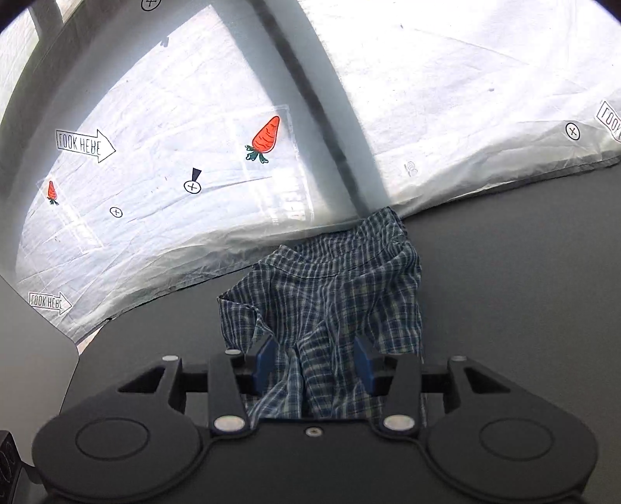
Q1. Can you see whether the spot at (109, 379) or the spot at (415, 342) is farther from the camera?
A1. The spot at (109, 379)

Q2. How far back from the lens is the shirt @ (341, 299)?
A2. Approx. 25.7 centimeters

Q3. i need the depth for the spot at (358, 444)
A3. Approx. 5.0 centimeters

